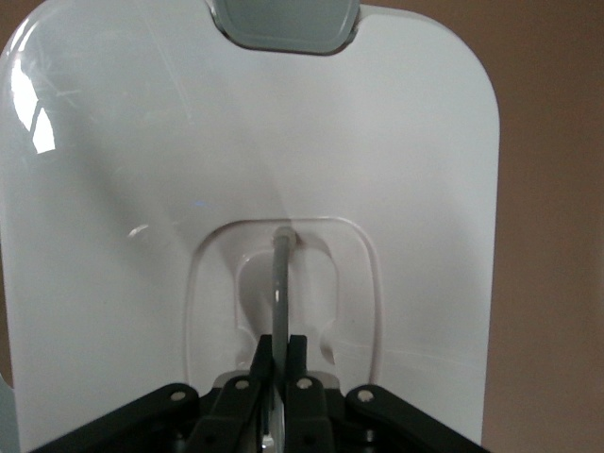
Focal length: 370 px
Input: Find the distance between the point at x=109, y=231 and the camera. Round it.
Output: 17 centimetres.
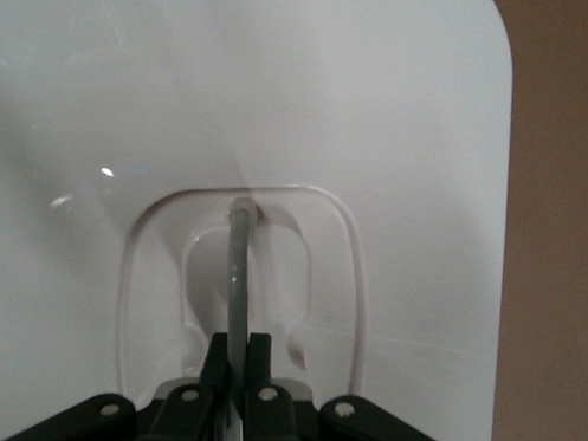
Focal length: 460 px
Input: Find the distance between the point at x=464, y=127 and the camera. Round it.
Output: 19 centimetres.
